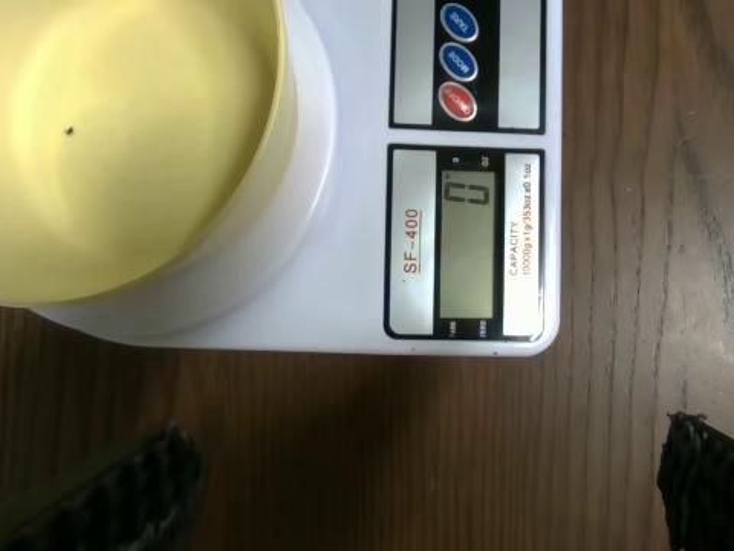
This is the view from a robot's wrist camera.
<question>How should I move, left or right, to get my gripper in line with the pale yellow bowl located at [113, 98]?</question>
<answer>left</answer>
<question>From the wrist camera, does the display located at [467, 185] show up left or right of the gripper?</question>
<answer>right</answer>
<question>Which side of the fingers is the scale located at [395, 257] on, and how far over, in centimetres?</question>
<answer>left 1.2</answer>
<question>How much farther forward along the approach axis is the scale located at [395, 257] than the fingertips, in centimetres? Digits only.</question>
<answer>8.8</answer>
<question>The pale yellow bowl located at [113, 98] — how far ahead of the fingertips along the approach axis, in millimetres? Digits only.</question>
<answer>98</answer>
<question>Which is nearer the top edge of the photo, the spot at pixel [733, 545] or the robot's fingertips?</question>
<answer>The robot's fingertips</answer>
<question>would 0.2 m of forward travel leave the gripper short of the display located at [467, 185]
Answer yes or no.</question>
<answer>No</answer>
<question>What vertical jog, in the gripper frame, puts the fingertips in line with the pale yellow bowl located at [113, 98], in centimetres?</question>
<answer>up 5.4</answer>
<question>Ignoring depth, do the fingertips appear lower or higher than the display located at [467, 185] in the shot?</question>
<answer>Lower</answer>
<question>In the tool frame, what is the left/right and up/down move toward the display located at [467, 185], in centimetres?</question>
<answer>right 1.3, up 2.3</answer>
